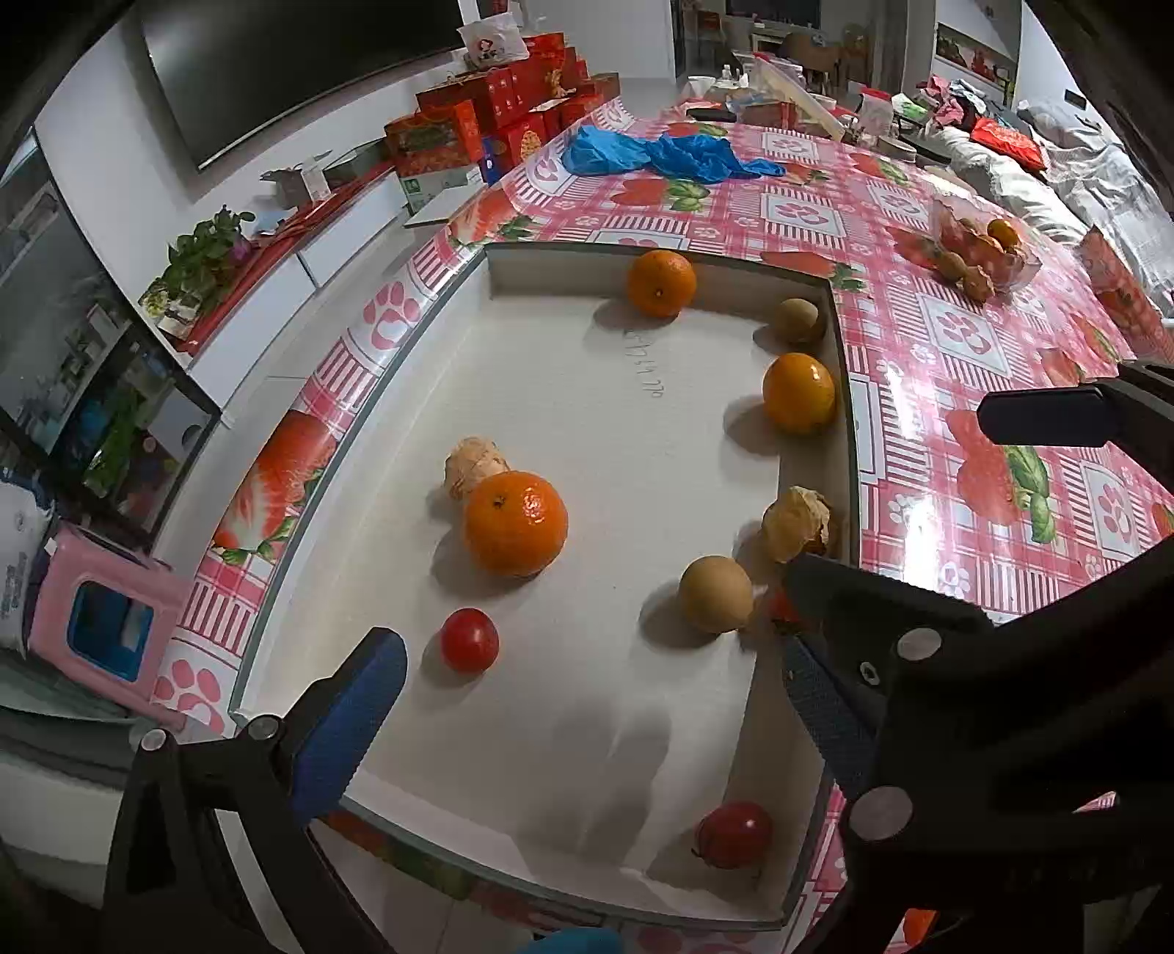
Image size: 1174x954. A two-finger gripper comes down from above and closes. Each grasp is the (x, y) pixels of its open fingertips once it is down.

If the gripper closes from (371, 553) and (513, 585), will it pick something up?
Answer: No

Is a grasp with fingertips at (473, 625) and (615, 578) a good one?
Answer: No

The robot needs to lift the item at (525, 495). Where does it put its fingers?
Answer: [[456, 577], [590, 502]]

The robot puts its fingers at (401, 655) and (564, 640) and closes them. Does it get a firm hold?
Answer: Yes

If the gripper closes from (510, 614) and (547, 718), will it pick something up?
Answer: No

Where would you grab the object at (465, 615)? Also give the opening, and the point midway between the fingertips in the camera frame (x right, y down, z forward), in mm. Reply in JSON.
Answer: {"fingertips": [[429, 655], [530, 633]], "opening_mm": 41, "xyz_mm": [-42, 53, 160]}

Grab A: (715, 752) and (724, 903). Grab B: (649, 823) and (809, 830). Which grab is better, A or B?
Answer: A

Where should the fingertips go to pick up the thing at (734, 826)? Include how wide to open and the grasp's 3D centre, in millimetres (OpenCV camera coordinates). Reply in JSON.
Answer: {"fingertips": [[724, 896], [729, 758]], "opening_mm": 54, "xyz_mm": [46, 111, 119]}

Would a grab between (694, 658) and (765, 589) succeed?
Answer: No

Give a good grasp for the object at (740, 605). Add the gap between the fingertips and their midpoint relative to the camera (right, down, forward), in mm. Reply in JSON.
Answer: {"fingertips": [[688, 515], [744, 696]], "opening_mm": 73, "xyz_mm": [45, 36, 158]}

